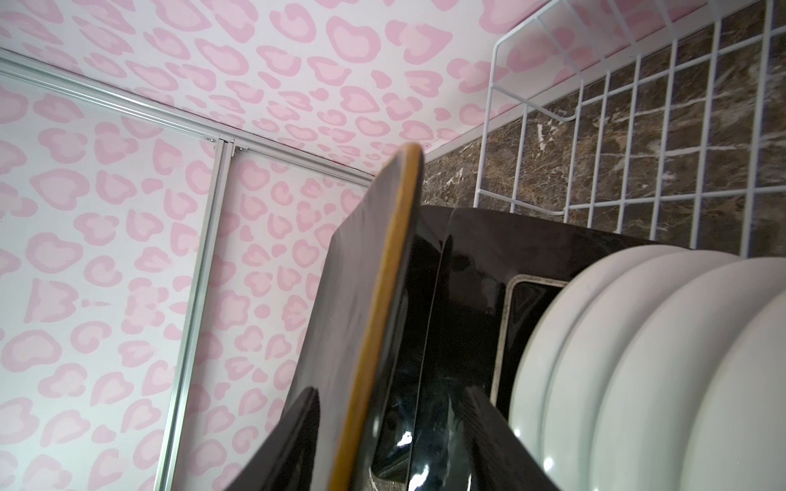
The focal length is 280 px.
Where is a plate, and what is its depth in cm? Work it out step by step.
Pixel: (623, 305)
Edges: (546, 458), (685, 250)
Apparent size = sqrt((685 - 546)**2 + (458 - 250)**2) = 250 px
True size ~ 13.4 cm
Depth = focal length * true size / apparent size = 280 * 13.4 / 250 = 15.0 cm
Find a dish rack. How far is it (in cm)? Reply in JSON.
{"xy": [574, 210], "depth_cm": 32.3}
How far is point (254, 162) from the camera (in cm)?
68.9
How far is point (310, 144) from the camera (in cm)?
67.7
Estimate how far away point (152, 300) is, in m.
0.589
